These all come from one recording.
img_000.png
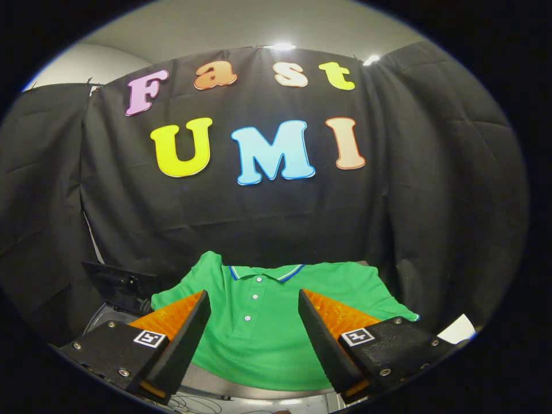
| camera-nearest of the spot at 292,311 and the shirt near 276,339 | shirt near 276,339 |
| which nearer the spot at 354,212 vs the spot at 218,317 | spot at 218,317 |
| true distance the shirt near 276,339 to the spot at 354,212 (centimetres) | 77.5 |
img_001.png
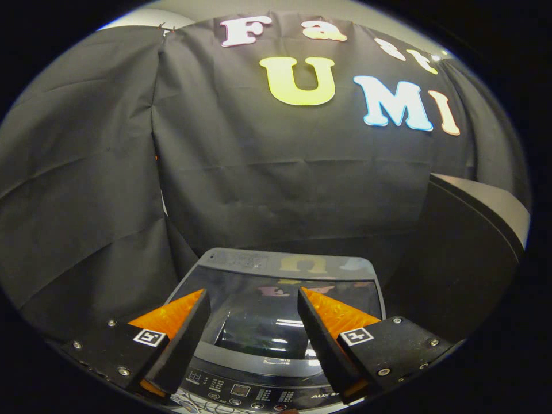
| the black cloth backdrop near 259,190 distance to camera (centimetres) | 74.5 |
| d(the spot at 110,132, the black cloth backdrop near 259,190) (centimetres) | 63.5 |
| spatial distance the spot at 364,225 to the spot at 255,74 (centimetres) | 90.0 |
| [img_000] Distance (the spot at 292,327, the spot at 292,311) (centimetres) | 3.4 |
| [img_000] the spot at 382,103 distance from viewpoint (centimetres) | 71.0 |
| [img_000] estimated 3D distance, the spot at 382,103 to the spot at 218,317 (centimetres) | 113.6 |
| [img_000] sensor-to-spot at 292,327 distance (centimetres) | 20.4 |
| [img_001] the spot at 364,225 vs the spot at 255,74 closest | spot at 255,74 |
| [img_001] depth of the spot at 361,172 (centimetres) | 72.9 |
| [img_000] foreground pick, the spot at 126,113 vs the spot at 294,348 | spot at 294,348 |
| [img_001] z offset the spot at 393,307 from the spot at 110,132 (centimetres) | 42.1 |
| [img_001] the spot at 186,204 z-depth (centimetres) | 67.5 |
